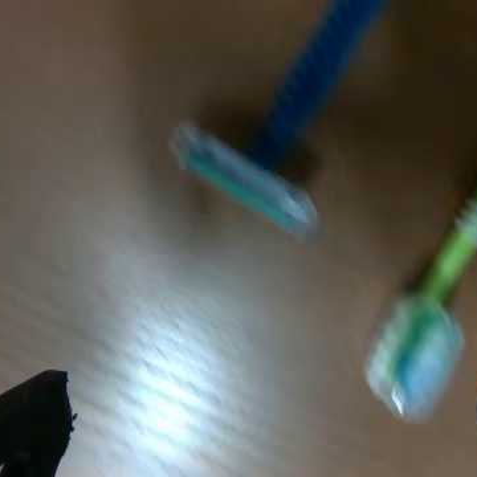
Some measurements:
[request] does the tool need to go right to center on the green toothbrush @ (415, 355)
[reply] yes
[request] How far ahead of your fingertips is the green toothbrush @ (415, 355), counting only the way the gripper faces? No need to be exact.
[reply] about 38 mm
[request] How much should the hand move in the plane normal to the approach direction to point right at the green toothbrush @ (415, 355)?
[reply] 49 mm to the right / 23 mm down
